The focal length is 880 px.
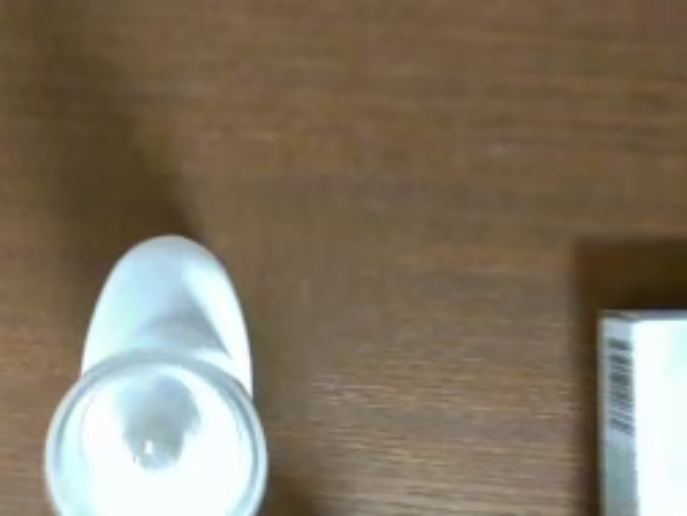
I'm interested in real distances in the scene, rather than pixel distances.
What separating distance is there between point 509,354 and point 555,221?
1.60 inches

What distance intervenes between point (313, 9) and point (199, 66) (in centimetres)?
3.6

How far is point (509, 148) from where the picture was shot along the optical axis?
26.9 centimetres

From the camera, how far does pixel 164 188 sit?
25.1 centimetres

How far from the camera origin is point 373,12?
0.262 m

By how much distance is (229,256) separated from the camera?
254 millimetres

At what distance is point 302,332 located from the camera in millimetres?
259

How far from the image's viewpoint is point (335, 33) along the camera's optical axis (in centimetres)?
26.0

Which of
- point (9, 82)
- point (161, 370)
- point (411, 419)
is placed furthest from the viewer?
point (411, 419)

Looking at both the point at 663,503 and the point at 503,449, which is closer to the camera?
the point at 663,503

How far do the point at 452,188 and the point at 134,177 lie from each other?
0.092 meters

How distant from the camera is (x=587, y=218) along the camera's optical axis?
0.273m

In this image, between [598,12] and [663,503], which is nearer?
[663,503]

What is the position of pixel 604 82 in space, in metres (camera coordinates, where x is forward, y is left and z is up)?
(0.273, -0.072, 0.049)

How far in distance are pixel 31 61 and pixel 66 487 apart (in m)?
0.144

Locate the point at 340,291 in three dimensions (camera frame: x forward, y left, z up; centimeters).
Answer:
(26.0, 0.2, -1.0)

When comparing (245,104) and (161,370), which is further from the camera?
(245,104)

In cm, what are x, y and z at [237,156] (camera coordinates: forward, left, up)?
(25.5, 3.1, 2.9)

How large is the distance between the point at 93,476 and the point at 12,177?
0.127 metres

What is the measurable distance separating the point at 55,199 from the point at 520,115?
0.136 metres

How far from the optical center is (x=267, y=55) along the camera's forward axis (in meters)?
0.256

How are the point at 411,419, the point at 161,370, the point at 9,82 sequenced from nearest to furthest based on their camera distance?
the point at 161,370 → the point at 9,82 → the point at 411,419

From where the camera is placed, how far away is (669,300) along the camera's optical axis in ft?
0.909
